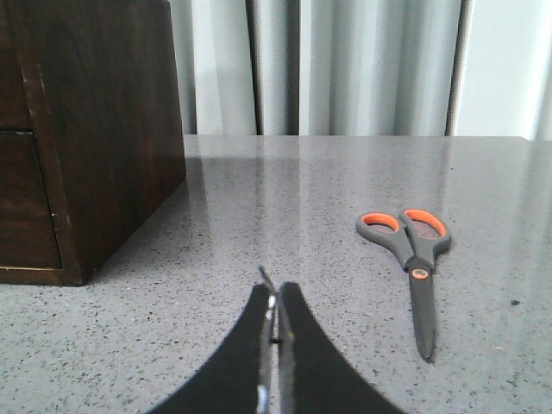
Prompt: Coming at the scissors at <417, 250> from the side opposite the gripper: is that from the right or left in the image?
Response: right

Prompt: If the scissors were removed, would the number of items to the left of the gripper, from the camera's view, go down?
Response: no

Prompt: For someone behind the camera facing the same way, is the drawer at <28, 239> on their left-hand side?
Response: yes

